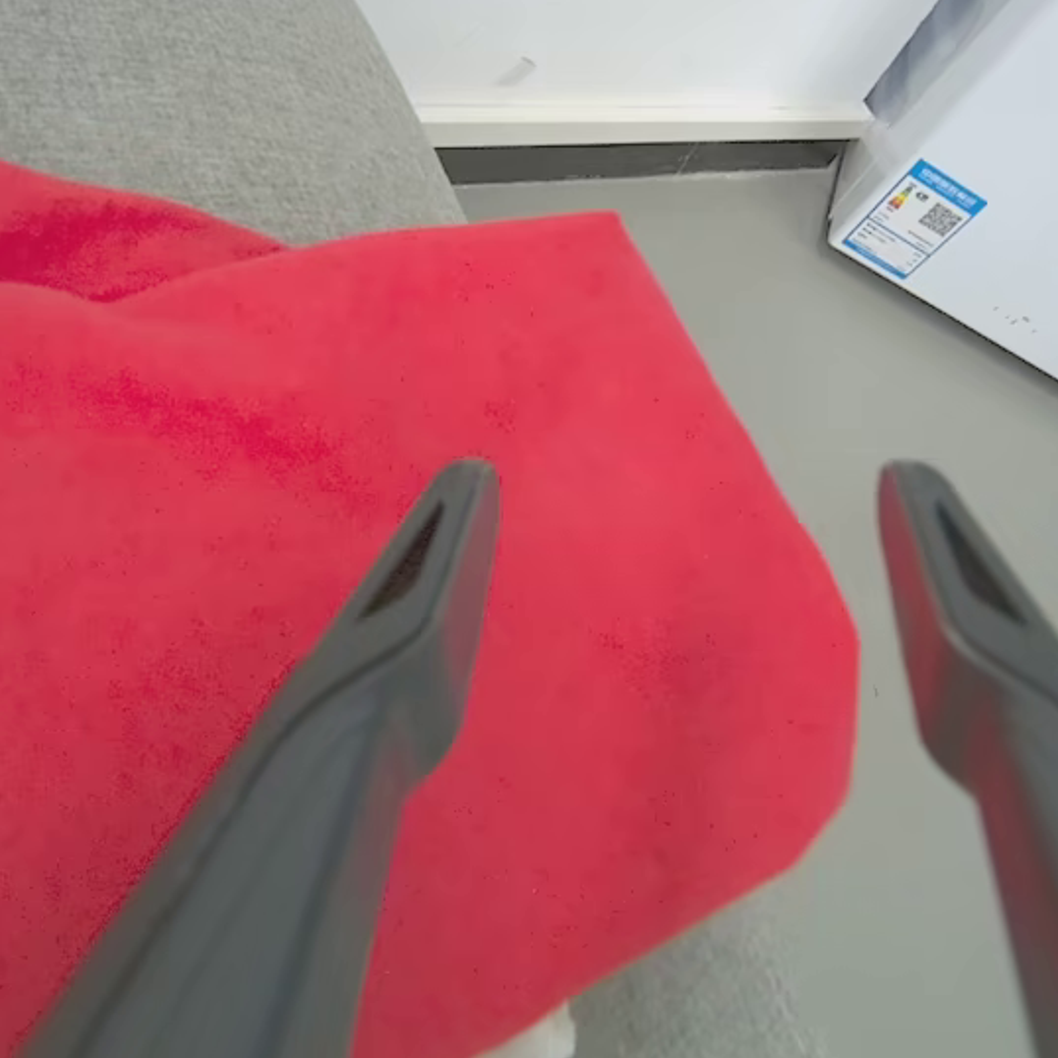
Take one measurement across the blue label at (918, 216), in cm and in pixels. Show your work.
True size ≈ 9.7 cm
Edge pixels: (873, 264), (954, 180)
Size in pixels = √((954 − 873)² + (264 − 180)²) = 117 px
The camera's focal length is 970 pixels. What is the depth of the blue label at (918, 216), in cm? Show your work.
Depth = focal length × true size ÷ size in pixels = 970 × 9.7 ÷ 117 = 80.4 cm
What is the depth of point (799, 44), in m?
0.766
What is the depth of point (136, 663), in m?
0.121
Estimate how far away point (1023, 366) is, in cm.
87.9
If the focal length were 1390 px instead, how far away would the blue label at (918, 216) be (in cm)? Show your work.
Depth = focal length × true size ÷ size in pixels = 1390 × 9.7 ÷ 117 = 115.2 cm
